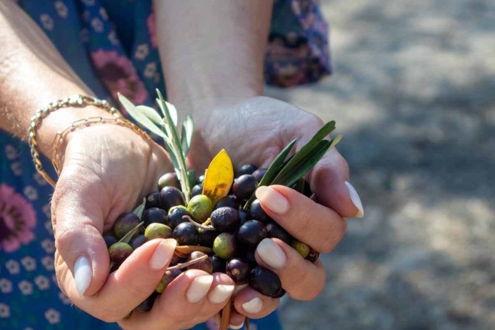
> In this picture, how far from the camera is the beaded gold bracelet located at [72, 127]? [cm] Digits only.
69.0
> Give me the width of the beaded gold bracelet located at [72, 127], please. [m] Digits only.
0.063
